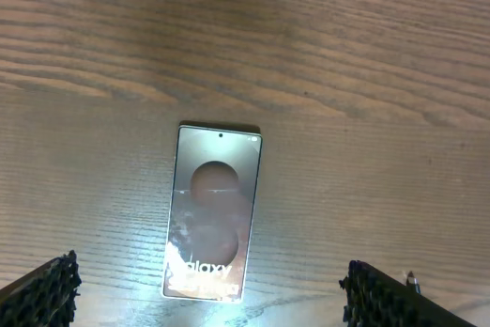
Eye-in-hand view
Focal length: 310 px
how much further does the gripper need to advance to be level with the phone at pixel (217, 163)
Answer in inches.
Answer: 7.2 inches
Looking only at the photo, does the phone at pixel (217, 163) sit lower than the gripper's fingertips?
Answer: no
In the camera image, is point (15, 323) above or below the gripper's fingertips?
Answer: below
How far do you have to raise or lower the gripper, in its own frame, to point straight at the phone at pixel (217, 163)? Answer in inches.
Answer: down by 1.9 inches
